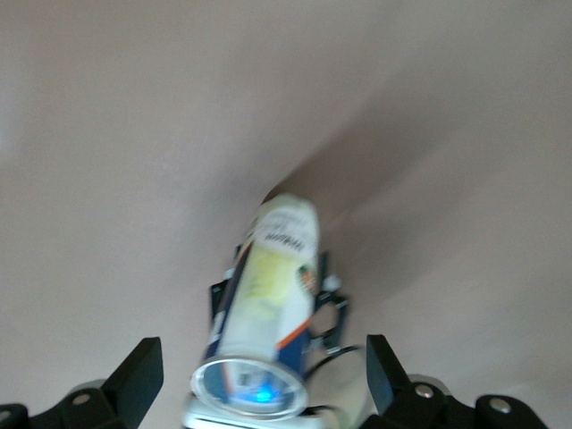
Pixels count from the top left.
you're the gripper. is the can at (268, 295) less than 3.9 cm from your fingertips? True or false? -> False.
